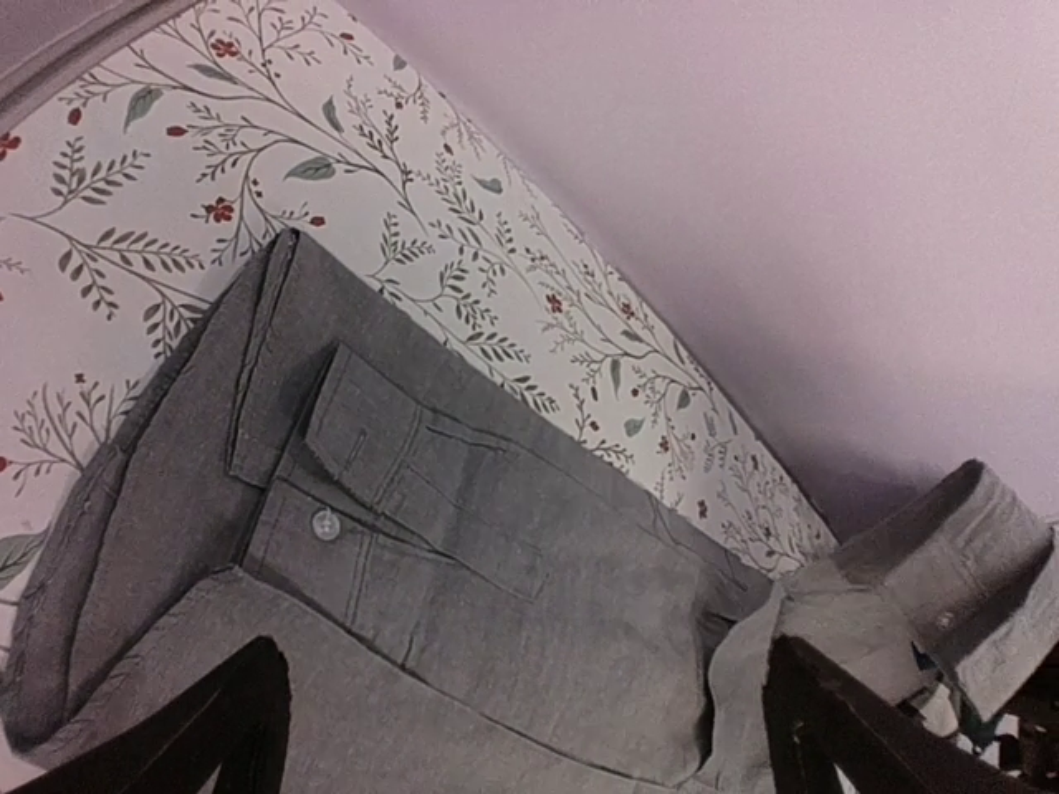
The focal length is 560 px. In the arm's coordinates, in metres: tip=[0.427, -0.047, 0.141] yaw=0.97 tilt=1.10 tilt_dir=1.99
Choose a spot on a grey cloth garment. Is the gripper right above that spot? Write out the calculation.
Grey cloth garment: pixel (465, 558)
Where the gripper would land: (269, 635)
Gap right in the image ≈ 0.089 m
Gap up in the image ≈ 0.040 m
Image right, in the arm's axes = (cos(yaw), sin(yaw)) = (cos(0.97), sin(0.97)) = (0.565, 0.825)
Image up, in the arm's axes = (-sin(yaw), cos(yaw)) = (-0.825, 0.565)
Move = gap right · image right + gap up · image up = 0.089 · (0.565, 0.825) + 0.040 · (-0.825, 0.565) = (0.017, 0.096) m
Target = tip + move = (0.427, -0.047) + (0.017, 0.096) = (0.444, 0.049) m
Length of the move = √(0.017² + 0.096²) = 0.097 m
Lined up (within 0.02 m)? 0.097 ≥ 0.02, so no
